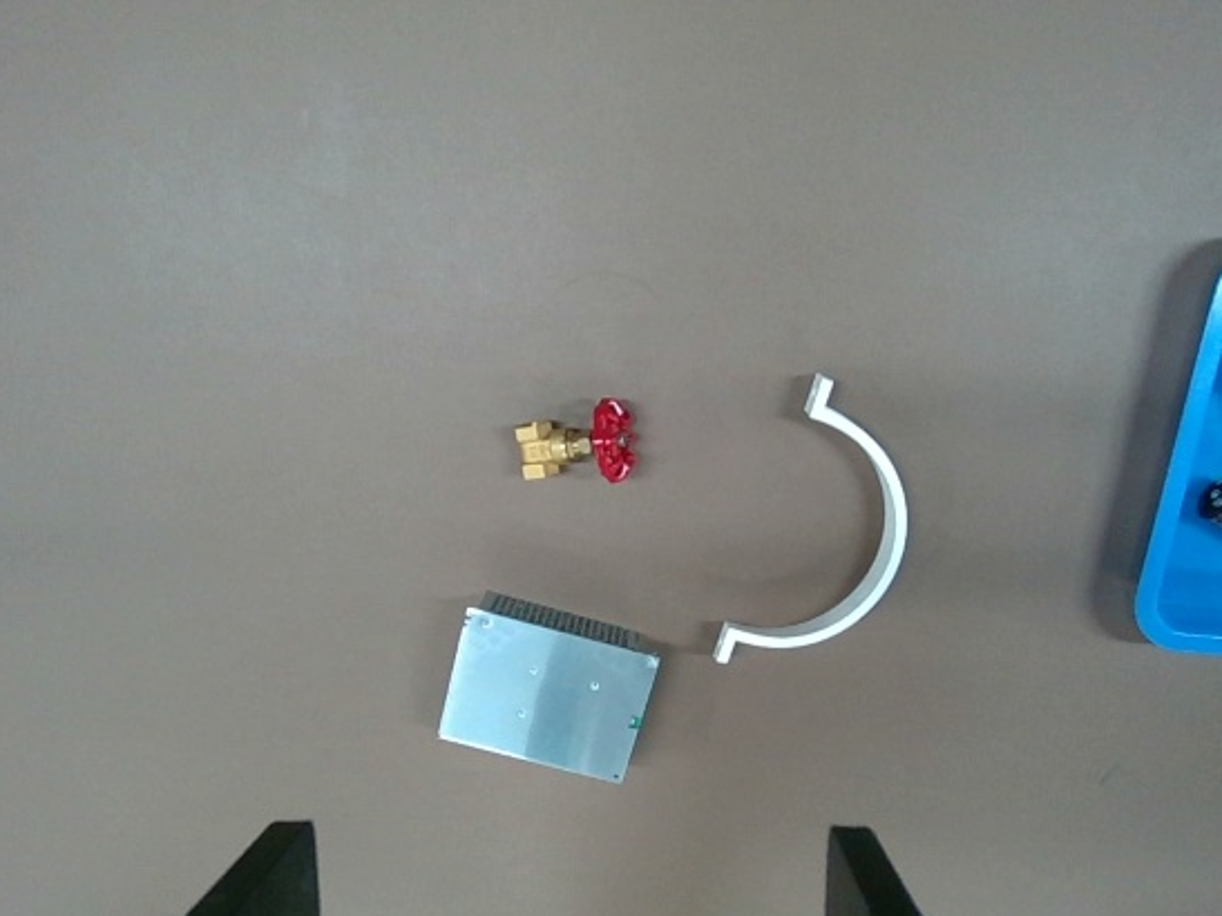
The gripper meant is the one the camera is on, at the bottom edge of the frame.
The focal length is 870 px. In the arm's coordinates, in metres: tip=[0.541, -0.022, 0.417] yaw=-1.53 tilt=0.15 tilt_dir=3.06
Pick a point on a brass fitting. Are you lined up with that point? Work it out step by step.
Brass fitting: at (546, 445)
Where the gripper would land: (621, 491)
Offset right in the picture ≈ -0.047 m
Offset up in the picture ≈ 0.035 m
Picture right, in the arm's axes = (cos(yaw), sin(yaw)) = (cos(-1.53), sin(-1.53)) = (0.041, -0.999)
Picture up, in the arm's axes = (-sin(yaw), cos(yaw)) = (0.999, 0.041)
Move = offset right * picture right + offset up * picture up = -0.047 * (0.041, -0.999) + 0.035 * (0.999, 0.041) = (0.033, 0.048) m
Target = tip + move = (0.541, -0.022) + (0.033, 0.048) = (0.574, 0.026) m
Length of the move = sqrt(0.033^2 + 0.048^2) = 0.058 m
Lined up (within 0.02 m)? 0.058 >= 0.02, so no
